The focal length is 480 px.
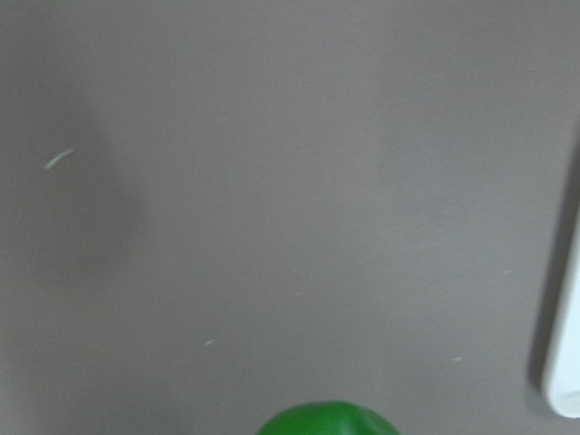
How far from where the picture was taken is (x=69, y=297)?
0.758 ft

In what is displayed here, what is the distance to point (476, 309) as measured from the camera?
11.69 inches

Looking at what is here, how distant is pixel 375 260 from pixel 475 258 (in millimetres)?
65

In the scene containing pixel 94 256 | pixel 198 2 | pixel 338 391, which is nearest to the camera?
pixel 198 2

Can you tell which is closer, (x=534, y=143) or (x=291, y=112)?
(x=291, y=112)

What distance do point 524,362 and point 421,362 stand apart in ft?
0.26

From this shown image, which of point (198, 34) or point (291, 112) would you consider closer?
point (198, 34)

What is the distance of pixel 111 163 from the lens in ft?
0.71

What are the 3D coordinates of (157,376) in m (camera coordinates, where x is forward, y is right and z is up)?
(0.256, -0.071, -0.086)

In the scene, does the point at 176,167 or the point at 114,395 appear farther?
the point at 114,395

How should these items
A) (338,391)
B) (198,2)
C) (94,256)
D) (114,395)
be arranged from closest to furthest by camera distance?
(198,2)
(94,256)
(114,395)
(338,391)

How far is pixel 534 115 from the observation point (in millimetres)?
264

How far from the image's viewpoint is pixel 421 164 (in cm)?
25.6

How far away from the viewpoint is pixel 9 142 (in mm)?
204

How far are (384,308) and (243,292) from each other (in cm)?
8.5

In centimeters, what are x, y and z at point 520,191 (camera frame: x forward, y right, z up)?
(27.8, 13.4, 1.5)

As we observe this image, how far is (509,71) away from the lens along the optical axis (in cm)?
25.3

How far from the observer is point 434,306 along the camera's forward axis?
0.29 m

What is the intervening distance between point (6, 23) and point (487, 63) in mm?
223

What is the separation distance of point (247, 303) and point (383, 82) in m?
0.13

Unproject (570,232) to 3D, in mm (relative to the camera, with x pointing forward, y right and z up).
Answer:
(296, 173, -9)

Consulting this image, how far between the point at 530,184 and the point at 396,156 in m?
0.09

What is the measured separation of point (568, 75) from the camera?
0.860 feet
